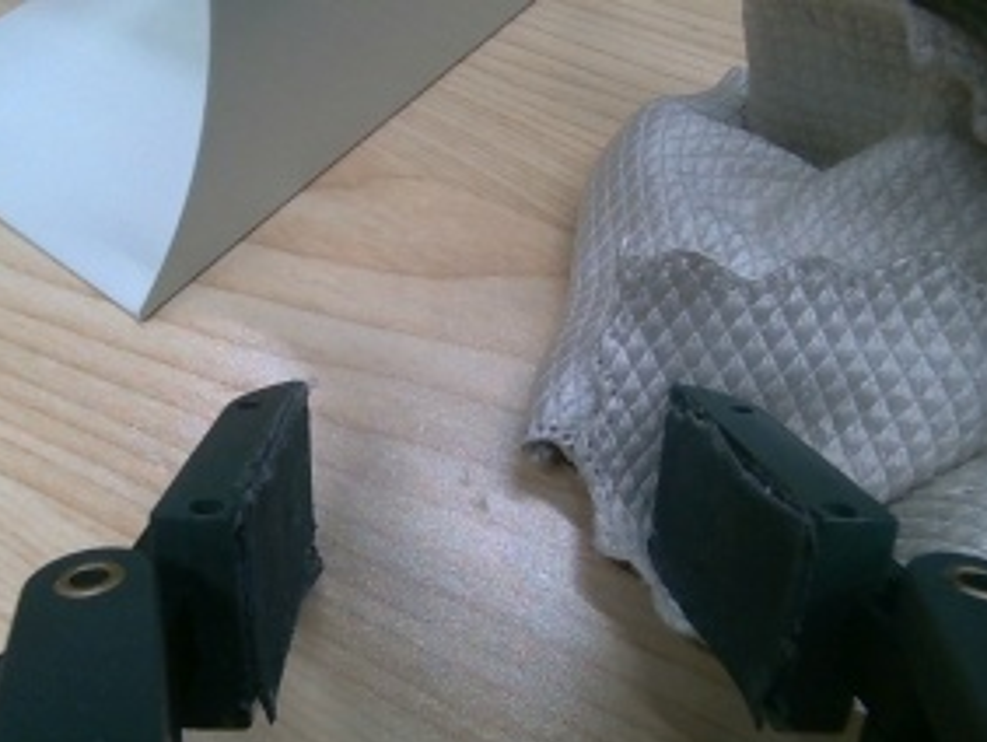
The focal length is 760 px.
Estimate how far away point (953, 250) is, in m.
0.096
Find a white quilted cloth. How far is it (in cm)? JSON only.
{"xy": [817, 274], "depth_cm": 9.6}
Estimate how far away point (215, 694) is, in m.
0.070
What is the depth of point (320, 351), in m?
0.124
